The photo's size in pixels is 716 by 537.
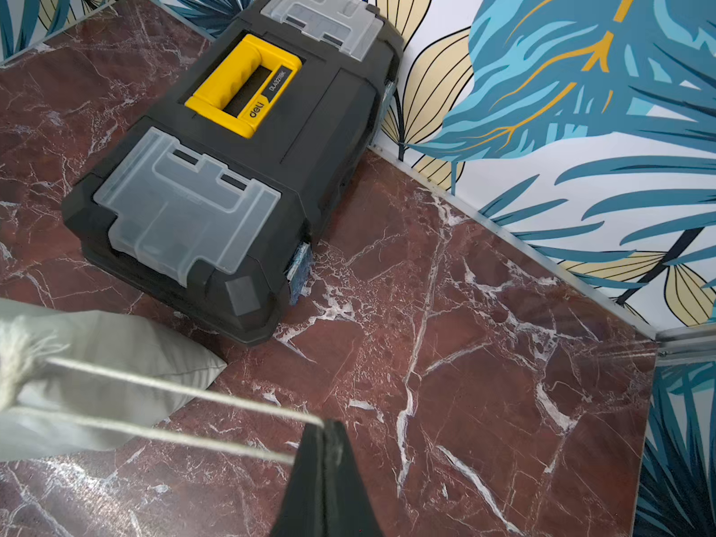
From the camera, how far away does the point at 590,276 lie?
0.567m

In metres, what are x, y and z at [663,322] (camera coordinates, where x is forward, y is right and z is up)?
(0.566, 0.502, -0.084)

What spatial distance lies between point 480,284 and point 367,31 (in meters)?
0.369

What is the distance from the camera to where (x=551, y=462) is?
435 mm

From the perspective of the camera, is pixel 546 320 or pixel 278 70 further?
pixel 546 320

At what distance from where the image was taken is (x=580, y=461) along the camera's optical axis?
17.56 inches

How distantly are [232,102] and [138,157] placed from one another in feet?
0.377

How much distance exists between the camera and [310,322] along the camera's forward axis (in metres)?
0.413

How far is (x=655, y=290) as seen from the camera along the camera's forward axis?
20.79 inches

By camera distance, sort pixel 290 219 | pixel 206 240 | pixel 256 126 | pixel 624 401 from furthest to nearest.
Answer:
pixel 624 401 → pixel 256 126 → pixel 290 219 → pixel 206 240

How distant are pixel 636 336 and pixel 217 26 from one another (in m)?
0.895

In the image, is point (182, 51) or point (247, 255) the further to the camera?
point (182, 51)

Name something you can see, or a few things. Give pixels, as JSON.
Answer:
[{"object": "cord", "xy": [188, 390]}]

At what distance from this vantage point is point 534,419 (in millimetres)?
449

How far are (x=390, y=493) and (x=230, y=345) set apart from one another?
258 millimetres

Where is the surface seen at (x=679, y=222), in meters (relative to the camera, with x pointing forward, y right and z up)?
(0.440, 0.411, 0.056)

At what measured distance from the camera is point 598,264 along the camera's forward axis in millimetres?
541

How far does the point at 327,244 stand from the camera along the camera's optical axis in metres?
0.461
